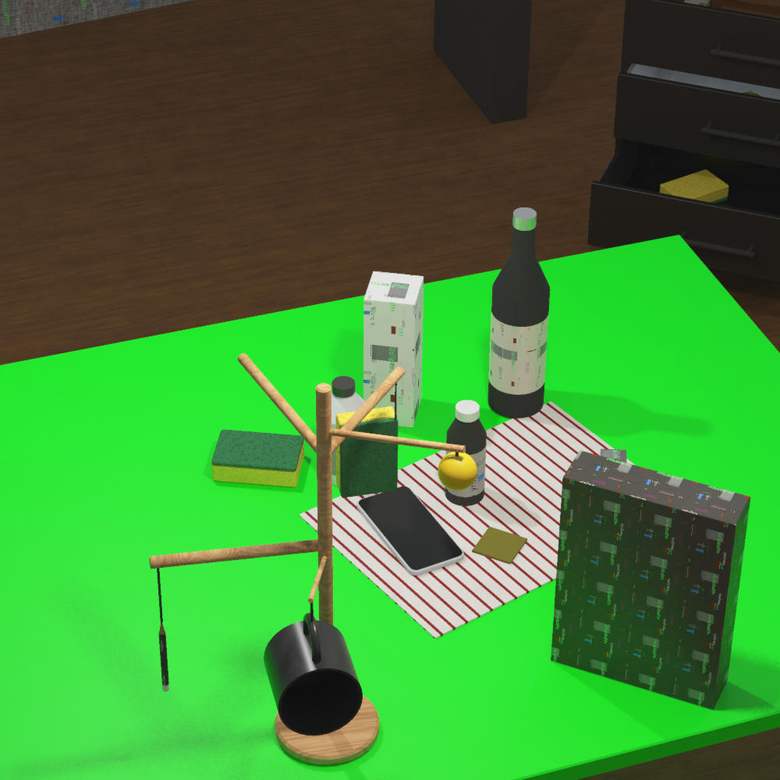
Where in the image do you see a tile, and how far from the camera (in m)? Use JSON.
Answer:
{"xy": [499, 545], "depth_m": 2.914}

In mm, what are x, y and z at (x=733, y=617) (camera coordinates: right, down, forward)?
(393, 260, 2656)

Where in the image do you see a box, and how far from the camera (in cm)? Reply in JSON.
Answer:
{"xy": [394, 340], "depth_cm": 304.1}

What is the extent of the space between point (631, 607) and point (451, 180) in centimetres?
233.0

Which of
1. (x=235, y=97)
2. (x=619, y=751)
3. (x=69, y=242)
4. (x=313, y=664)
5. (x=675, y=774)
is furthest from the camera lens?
(x=235, y=97)

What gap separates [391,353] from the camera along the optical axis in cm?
305.4

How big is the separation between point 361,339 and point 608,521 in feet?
2.551

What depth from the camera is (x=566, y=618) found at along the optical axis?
8.870ft

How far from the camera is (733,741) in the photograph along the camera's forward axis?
354.5cm

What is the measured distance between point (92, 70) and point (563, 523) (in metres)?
2.898

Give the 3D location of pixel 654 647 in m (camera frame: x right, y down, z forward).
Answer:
(0.304, 0.295, 2.671)

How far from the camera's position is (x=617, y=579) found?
103.87 inches

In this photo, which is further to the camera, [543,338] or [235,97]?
[235,97]

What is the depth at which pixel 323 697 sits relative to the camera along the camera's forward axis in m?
2.479

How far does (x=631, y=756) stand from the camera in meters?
2.640

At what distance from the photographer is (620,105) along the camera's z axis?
14.232ft

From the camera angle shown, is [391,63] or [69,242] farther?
[391,63]

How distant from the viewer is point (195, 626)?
2796mm

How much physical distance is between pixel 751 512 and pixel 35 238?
2.119 m
